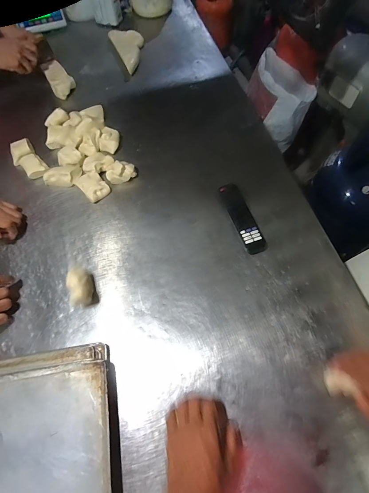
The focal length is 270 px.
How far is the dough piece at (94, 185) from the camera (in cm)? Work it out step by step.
Opposite edges: (82, 175), (103, 198)
Physical size ~ 7.9 cm
Size in pixels = sqrt((103 - 82)**2 + (198 - 175)**2) = 31 px
Distance from the camera = focal length * physical size / size in pixels = 270 * 7.9 / 31 = 68.8 cm
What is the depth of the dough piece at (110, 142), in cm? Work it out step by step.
Opposite edges: (109, 127), (109, 154)
Physical size ~ 7.0 cm
Size in pixels = 154 - 127 = 27 px
Distance from the camera = focal length * physical size / size in pixels = 270 * 7.0 / 27 = 70.0 cm
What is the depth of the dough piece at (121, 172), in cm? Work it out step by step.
Opposite edges: (105, 172), (137, 172)
Physical size ~ 8.0 cm
Size in pixels = 137 - 105 = 32 px
Distance from the camera = focal length * physical size / size in pixels = 270 * 8.0 / 32 = 67.5 cm
